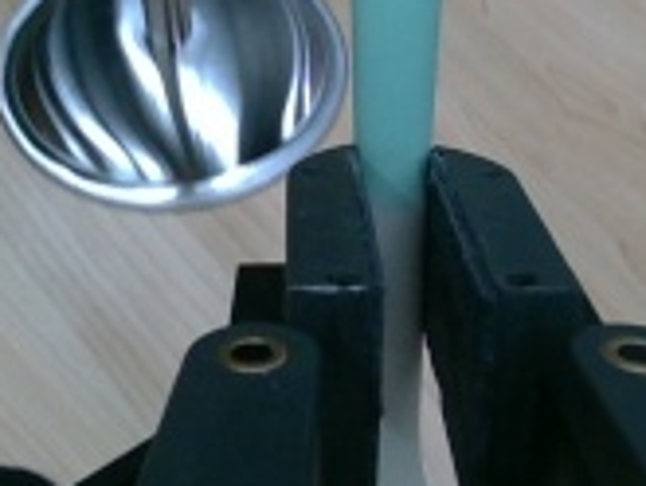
The camera sees the point at (154, 111) at a depth of 338 millimeters.
The camera sees the point at (21, 448) at a depth of 277 millimeters.
Of the point at (115, 378) and the point at (154, 72), the one farther from the camera is the point at (154, 72).
From where the picture was taken, the point at (530, 335) is about 77 millimeters away.
Comparing how far the point at (553, 311) and the point at (131, 397) are from the camera, the nearer is the point at (553, 311).
